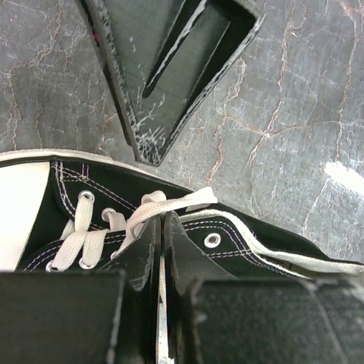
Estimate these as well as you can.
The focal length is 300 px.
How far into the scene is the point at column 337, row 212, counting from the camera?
around 26.5 centimetres
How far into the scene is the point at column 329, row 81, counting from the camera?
around 28.0 centimetres
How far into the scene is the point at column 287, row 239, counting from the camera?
around 19.7 centimetres
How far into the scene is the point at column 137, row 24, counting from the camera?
around 11.1 centimetres
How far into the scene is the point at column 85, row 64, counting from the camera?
around 21.2 centimetres
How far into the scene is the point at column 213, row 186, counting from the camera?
around 23.1 centimetres
